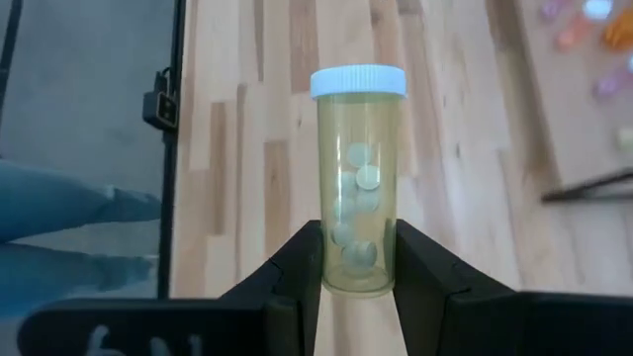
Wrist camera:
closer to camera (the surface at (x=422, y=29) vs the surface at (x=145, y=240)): the surface at (x=422, y=29)
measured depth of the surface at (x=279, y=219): 0.460 meters
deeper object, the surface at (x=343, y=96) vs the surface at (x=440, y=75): the surface at (x=440, y=75)
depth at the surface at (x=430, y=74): 0.479 meters
